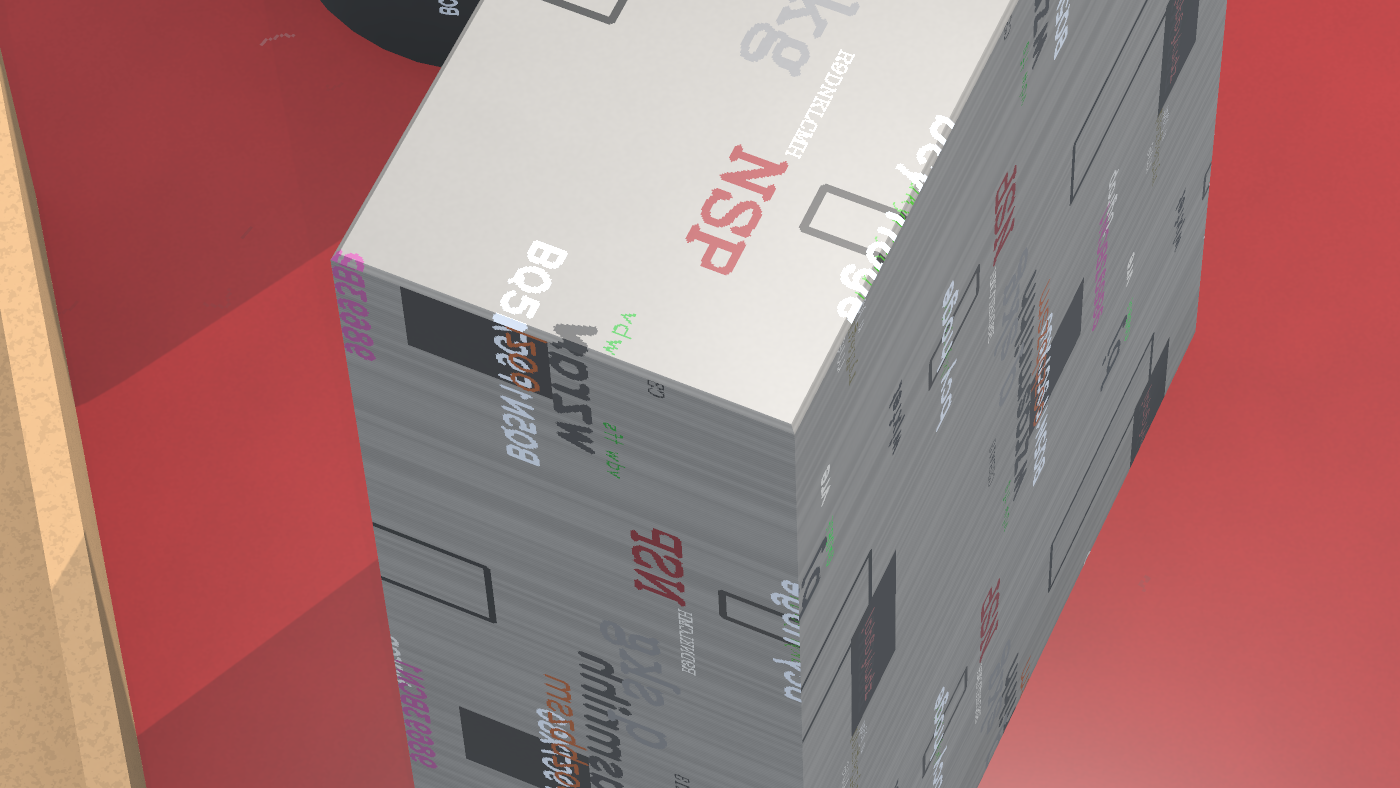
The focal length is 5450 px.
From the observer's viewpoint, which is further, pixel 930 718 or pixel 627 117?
pixel 930 718

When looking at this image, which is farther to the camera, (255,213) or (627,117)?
(255,213)

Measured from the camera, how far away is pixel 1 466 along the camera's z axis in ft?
2.98

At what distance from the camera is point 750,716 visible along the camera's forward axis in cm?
73.2

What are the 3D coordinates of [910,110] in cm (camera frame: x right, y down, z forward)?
(2.6, -3.6, 68.6)

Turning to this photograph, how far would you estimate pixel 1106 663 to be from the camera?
0.89 metres

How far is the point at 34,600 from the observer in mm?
895

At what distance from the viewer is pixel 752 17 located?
27.31 inches

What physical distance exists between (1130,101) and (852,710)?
0.333 feet

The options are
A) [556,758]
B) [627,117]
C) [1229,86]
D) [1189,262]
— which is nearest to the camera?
[627,117]

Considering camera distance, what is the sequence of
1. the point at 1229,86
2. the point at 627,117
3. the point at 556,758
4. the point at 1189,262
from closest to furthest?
the point at 627,117
the point at 556,758
the point at 1189,262
the point at 1229,86

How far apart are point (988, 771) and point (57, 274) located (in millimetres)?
184

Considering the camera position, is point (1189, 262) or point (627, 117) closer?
point (627, 117)

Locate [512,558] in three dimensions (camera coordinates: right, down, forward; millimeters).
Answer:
(-25, 22, 724)

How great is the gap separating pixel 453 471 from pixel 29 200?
202 mm

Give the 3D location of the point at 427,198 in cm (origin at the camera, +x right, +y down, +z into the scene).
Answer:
(-3.4, -2.4, 68.1)

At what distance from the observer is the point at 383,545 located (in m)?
0.74

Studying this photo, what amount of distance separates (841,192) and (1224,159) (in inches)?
10.54

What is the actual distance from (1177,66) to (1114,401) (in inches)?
2.85

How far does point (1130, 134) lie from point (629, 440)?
14.4 cm

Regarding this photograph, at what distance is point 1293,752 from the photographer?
87.8cm

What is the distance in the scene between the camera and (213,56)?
0.95m

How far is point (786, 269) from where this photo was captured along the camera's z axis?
2.211 feet
